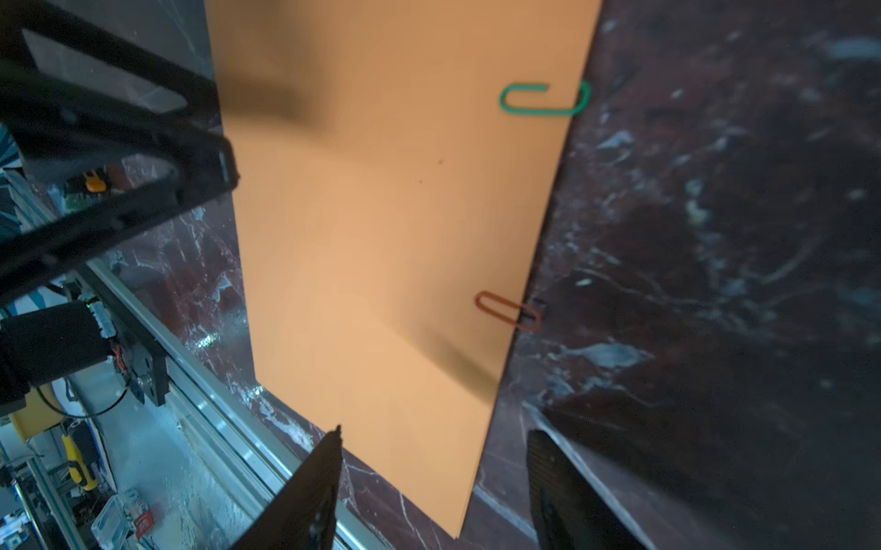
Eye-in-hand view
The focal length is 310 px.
Hey, could you tell me where the red clip sits relative to the gripper camera? Give me x, y, z in mm, with the axes defined as x forward, y left, z up.
Answer: 102, -17, -7
